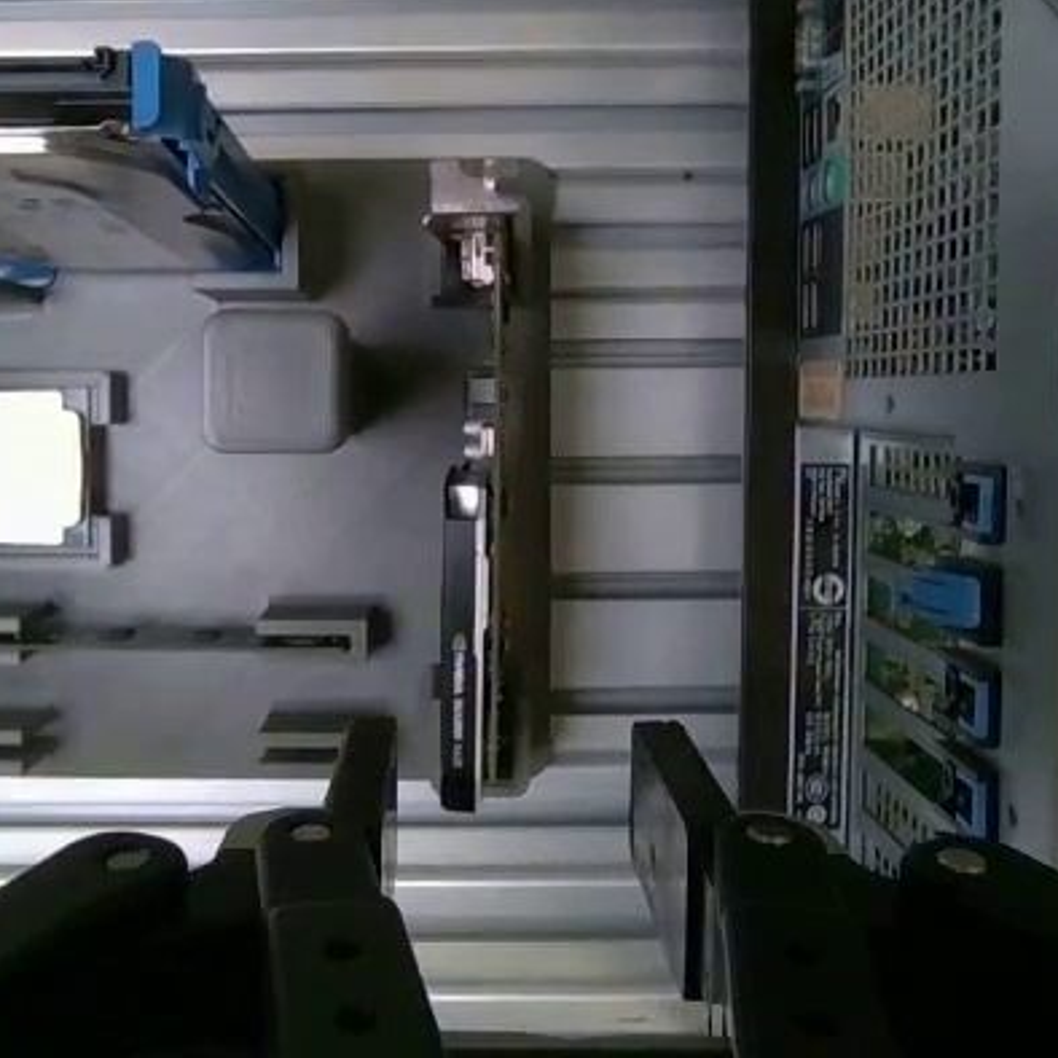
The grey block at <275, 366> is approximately 2.9 cm in width.
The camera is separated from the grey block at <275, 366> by 21.4 cm.
